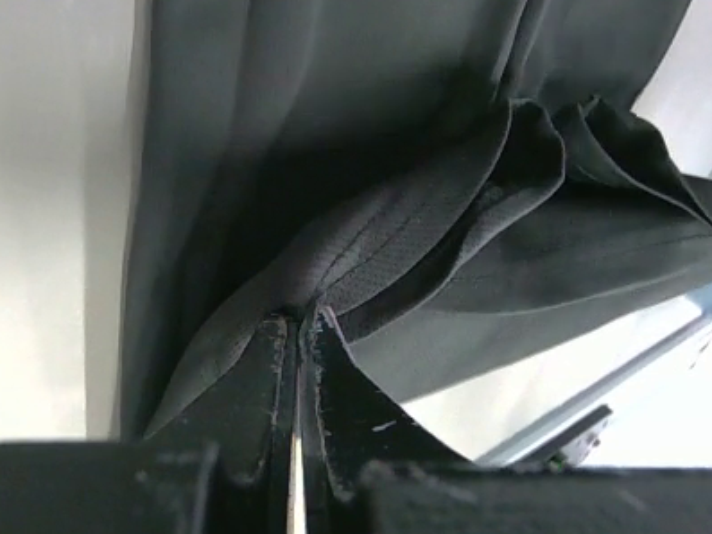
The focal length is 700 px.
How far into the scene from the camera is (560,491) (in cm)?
3.5

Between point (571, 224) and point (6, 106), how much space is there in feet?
0.536

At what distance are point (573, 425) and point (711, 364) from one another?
11.81 inches

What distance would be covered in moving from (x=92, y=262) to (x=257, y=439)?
0.322ft

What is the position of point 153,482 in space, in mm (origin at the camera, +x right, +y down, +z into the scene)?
(-10, 10, 33)

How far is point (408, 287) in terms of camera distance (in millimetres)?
177

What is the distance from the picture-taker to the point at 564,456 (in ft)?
1.955

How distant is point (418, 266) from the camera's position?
0.178 meters

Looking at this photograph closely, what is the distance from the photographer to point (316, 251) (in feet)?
0.497

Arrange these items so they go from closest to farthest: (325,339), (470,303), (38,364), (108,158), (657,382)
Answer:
1. (325,339)
2. (108,158)
3. (38,364)
4. (470,303)
5. (657,382)

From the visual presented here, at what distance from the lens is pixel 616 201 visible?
22.8 cm

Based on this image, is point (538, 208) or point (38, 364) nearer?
point (38, 364)

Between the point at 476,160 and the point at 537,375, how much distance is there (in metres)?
0.296

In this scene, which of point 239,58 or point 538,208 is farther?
point 538,208

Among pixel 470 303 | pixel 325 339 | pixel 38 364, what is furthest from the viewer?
pixel 470 303

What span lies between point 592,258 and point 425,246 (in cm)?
7.6

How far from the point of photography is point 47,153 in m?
0.137

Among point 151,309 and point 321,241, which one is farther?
point 151,309

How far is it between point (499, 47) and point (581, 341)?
12.37 inches

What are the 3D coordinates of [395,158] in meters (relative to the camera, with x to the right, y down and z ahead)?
(0.011, -0.031, 0.202)

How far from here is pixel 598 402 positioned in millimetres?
599

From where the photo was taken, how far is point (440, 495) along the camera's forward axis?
0.034 m

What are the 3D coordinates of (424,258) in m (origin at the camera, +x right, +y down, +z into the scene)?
(0.017, -0.002, 0.178)
